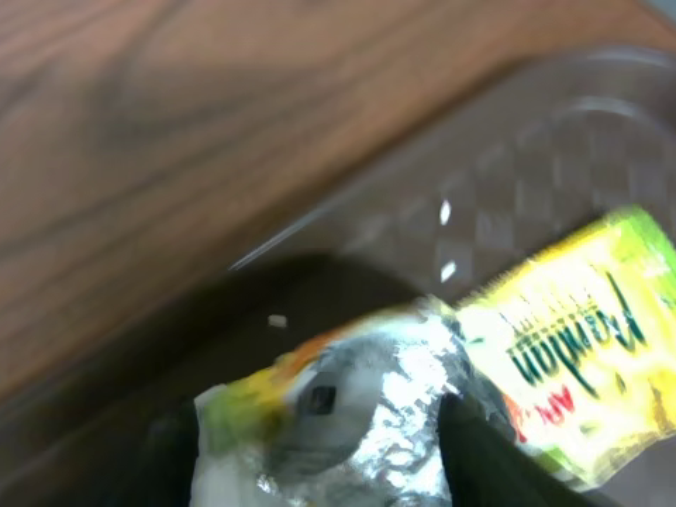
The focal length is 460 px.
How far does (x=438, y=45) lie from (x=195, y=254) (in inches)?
4.82

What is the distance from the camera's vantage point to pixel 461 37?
18.1cm

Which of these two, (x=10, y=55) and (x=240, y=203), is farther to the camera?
(x=10, y=55)

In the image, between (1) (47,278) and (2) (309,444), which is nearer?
(2) (309,444)

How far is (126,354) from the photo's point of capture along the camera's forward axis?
137mm

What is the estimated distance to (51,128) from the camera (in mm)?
167

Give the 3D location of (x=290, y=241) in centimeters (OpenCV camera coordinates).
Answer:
(-1.5, -0.4, 14.8)

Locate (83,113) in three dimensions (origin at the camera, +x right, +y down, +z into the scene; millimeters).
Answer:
(-97, -53, 170)

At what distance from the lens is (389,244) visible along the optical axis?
14.8 centimetres

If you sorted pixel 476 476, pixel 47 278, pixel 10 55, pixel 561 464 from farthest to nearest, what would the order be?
pixel 10 55 → pixel 47 278 → pixel 561 464 → pixel 476 476

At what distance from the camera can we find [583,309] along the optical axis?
0.13m

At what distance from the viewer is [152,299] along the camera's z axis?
0.475ft

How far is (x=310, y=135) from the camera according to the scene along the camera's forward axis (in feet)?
0.54

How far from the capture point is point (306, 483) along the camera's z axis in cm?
7.6

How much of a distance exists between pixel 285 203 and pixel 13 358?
99 millimetres

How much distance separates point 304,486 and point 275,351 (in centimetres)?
6.3

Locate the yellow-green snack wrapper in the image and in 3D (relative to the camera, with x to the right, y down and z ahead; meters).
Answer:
(599, 351), at (0.072, 0.027, 0.129)

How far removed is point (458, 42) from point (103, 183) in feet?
0.47
